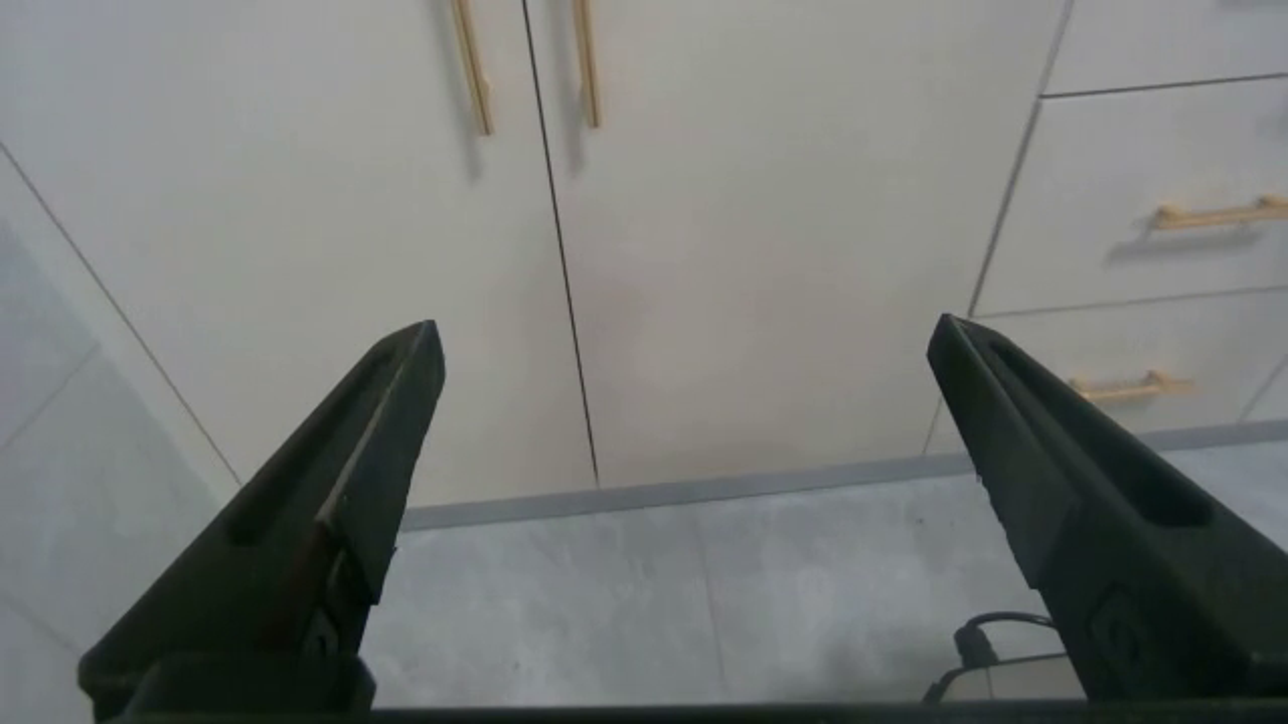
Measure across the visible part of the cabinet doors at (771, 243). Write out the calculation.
Real size: about 39.6 cm
Endpoints: (564, 243), (987, 243)
Apparent size = 987 - 564 = 423 px
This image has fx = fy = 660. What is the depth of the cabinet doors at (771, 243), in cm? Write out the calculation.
Distance = focal length * real size / apparent size = 660 * 39.6 / 423 = 61.8 cm
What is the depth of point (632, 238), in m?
0.582
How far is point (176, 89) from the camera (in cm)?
46.8
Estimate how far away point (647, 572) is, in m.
0.828
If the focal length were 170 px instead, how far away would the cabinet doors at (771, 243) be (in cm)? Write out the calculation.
Distance = focal length * real size / apparent size = 170 * 39.6 / 423 = 15.9 cm
